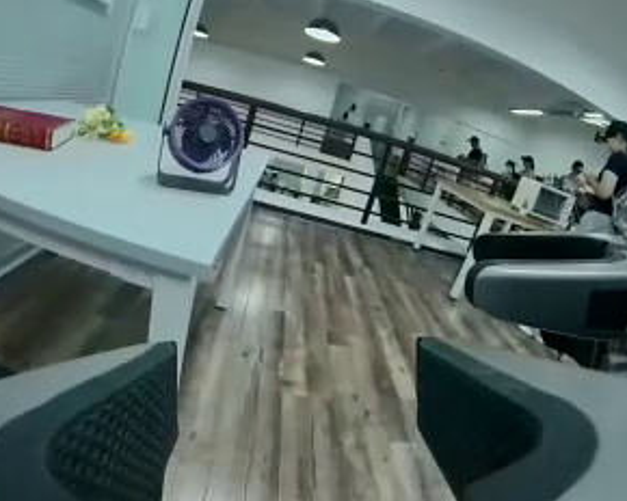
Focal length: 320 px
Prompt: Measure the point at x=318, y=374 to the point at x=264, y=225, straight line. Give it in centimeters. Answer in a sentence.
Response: Measured in 3D, the distance from the point at x=318, y=374 to the point at x=264, y=225 is 164.6 centimeters.

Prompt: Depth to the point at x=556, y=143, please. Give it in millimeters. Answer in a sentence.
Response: Relative to the camera, the point at x=556, y=143 sits at a depth of 4412 millimeters.

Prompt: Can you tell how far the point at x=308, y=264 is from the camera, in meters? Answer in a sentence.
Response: From the viewpoint of this photo, the point at x=308, y=264 is 2.339 meters away.

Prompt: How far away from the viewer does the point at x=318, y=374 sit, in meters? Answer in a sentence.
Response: In camera coordinates, the point at x=318, y=374 has a depth of 1.388 meters.

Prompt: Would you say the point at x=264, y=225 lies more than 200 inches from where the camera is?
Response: no

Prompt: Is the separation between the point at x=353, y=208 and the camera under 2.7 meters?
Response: no

